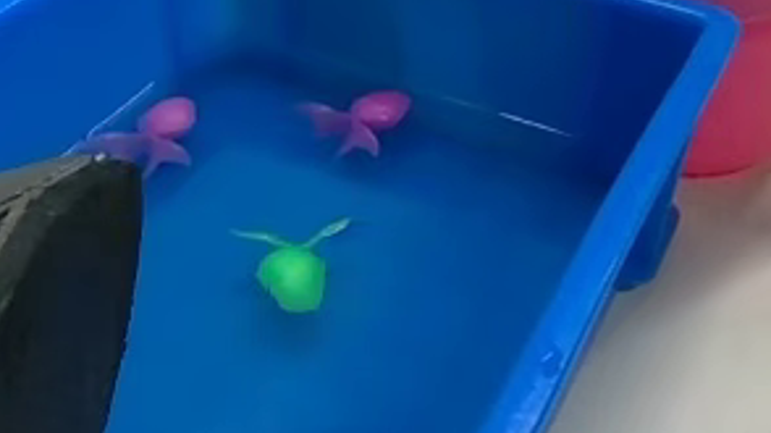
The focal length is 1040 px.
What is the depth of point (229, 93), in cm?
37.5
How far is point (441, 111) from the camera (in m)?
0.36
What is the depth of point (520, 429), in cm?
19.0
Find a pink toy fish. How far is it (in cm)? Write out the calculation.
Location: (373, 111)
Opposite edges: (317, 132), (402, 119)
Size in pixels = sqrt((402 - 317)**2 + (132 - 119)**2) = 86 px
Real size ~ 3.0 cm
Depth = focal length * real size / size in pixels = 1040 * 3.0 / 86 = 36.3 cm
